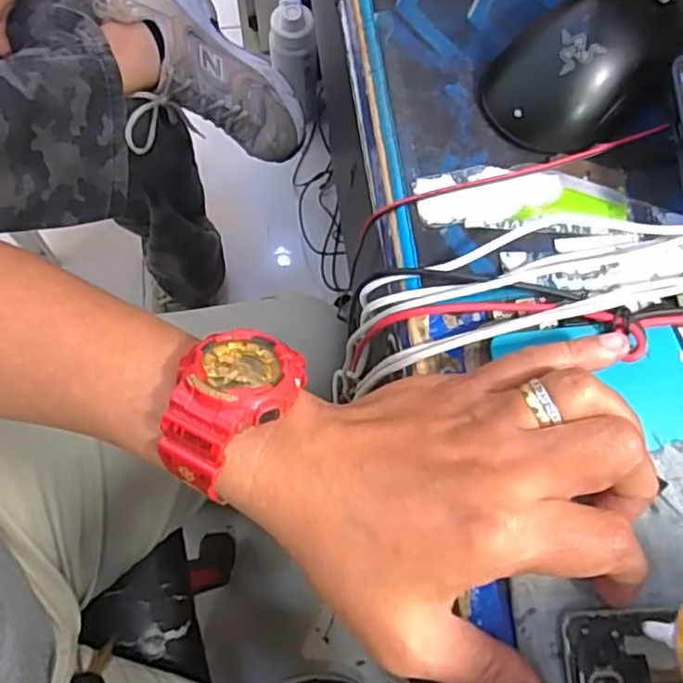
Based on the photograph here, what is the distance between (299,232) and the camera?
115.9 centimetres

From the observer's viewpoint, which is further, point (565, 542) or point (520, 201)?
point (520, 201)

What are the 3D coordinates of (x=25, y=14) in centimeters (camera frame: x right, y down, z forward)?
(-32.9, -34.1, 62.5)

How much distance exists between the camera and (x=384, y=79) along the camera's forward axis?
328mm

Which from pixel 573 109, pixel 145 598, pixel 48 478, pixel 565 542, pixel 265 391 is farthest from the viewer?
pixel 145 598

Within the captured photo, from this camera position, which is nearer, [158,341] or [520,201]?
[158,341]

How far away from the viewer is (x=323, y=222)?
115.5cm

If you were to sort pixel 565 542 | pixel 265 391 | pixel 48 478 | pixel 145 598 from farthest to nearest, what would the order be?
pixel 145 598 > pixel 48 478 > pixel 265 391 > pixel 565 542

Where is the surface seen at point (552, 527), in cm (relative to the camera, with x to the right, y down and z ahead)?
(7.3, 6.3, 23.3)

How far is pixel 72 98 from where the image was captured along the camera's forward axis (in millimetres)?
598

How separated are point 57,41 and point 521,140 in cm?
50.5

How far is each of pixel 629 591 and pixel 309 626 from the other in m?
0.848

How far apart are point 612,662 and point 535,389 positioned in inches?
4.10

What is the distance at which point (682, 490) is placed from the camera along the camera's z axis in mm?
280

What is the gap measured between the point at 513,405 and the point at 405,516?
0.059 metres

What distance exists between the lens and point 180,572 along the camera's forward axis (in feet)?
1.919

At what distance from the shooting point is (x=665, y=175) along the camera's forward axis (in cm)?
31.8

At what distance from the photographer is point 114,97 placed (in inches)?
24.56

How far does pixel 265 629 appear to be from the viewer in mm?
1012

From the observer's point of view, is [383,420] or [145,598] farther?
[145,598]

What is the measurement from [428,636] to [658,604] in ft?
0.312

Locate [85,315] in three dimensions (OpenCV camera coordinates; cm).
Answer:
(-11.3, -1.3, 28.3)
